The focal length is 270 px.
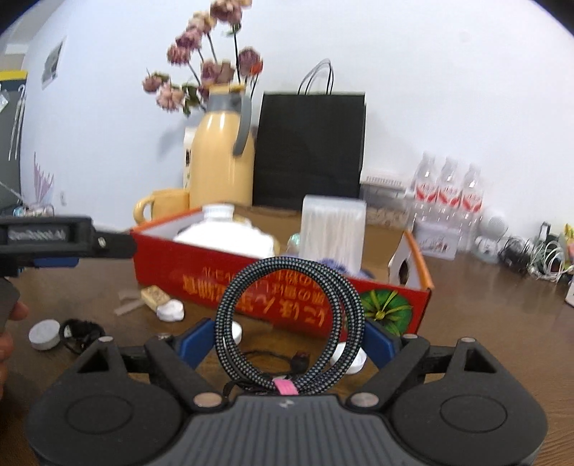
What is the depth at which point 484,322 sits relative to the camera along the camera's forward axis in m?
0.28

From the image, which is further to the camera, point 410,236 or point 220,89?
point 220,89

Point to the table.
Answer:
(484, 322)

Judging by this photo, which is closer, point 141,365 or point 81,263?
point 141,365

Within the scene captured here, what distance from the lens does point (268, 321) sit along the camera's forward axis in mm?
256

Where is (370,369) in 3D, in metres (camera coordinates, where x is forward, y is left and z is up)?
(0.206, -0.070, -0.094)

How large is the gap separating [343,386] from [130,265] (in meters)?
0.34

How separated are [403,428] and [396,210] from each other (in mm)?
552

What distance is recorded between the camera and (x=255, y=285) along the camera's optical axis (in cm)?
24.2

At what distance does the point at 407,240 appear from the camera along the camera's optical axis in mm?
359

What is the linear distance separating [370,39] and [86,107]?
127.1 cm

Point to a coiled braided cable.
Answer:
[288,322]

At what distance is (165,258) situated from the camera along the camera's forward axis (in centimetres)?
27.1

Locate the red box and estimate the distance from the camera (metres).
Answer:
[280,286], 0.234 metres

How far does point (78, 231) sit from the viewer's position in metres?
0.10

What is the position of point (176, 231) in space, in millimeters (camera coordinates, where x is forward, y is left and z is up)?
(357, 158, 40)

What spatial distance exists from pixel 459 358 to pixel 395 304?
0.14 meters

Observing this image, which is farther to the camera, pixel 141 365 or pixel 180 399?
pixel 141 365

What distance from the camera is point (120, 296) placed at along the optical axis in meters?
0.27

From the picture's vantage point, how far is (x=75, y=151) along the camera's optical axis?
38.37 inches
